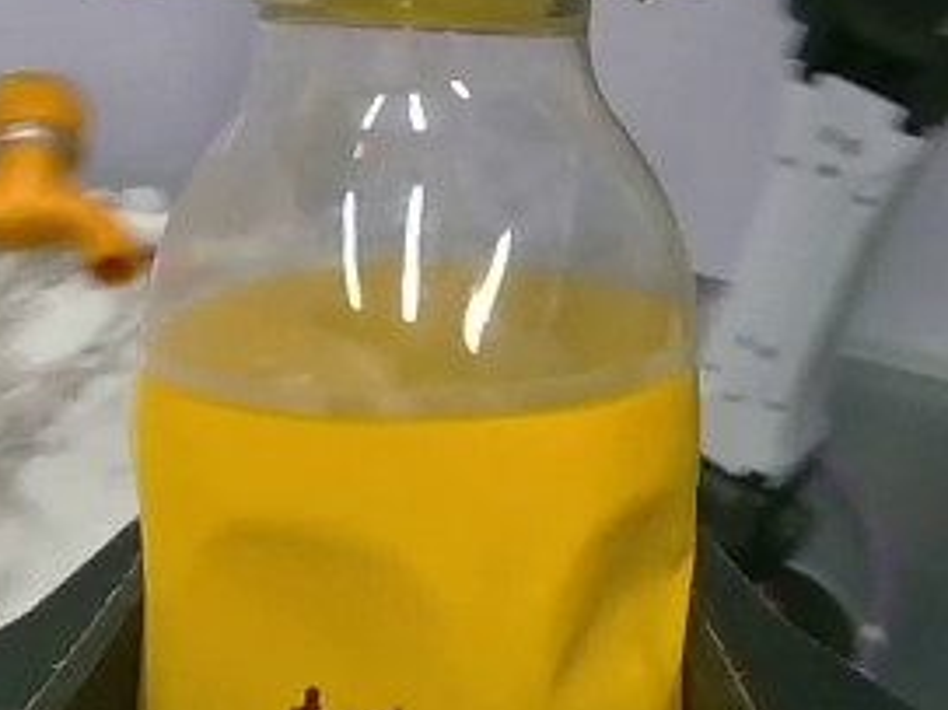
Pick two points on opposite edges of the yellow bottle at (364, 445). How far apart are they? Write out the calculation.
True size ≈ 4.2 cm
Edges: (137, 444), (694, 448)
Size in the image = √((694 − 137)² + (448 − 444)²) = 557 px
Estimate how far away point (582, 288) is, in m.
0.098
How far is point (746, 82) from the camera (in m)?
0.887
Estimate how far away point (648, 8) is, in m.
0.866
